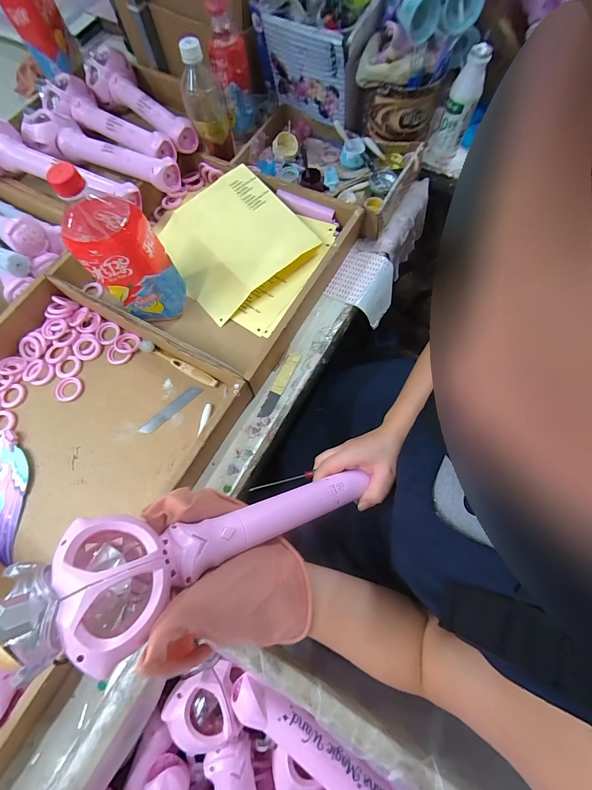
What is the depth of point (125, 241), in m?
0.38
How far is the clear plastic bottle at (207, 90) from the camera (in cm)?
53.8
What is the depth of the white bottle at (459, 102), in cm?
55.9
